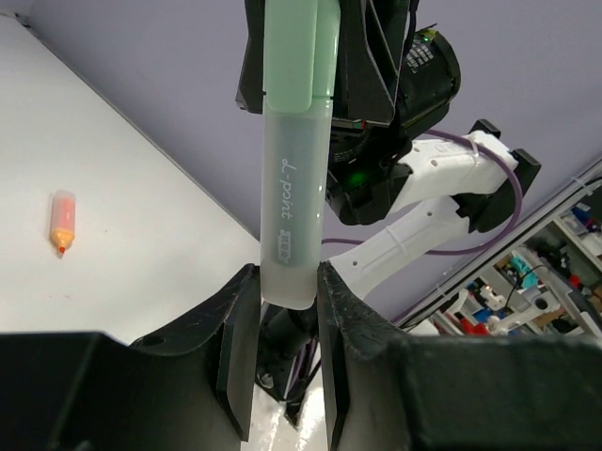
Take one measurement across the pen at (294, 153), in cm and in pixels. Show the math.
Actual size ~ 2.2 cm
Edge pixels: (262, 153), (327, 155)
Apparent size = sqrt((327 - 262)**2 + (155 - 153)**2) = 65 px
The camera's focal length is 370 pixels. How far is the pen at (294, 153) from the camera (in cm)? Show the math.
Distance from the camera = focal length * actual size / apparent size = 370 * 2.2 / 65 = 12.5 cm
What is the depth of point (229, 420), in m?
0.085
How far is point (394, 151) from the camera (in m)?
0.298
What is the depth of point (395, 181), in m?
0.318
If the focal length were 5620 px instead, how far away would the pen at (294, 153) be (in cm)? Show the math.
Distance from the camera = focal length * actual size / apparent size = 5620 * 2.2 / 65 = 190.2 cm
